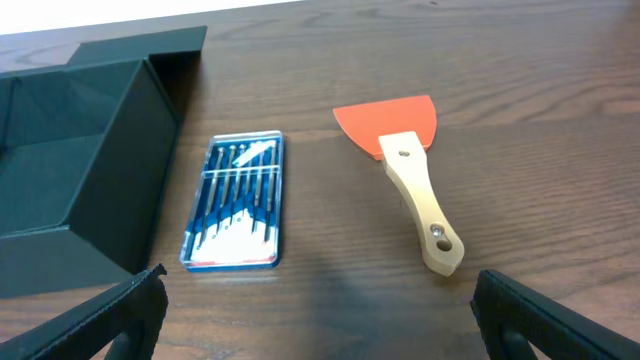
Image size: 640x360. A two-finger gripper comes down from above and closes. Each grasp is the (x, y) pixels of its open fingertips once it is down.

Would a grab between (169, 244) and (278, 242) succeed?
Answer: No

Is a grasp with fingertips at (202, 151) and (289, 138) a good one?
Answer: No

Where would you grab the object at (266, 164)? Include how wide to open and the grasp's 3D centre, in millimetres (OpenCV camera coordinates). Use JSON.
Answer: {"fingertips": [[195, 188], [289, 180]], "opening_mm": 85, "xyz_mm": [-66, 5, 286]}

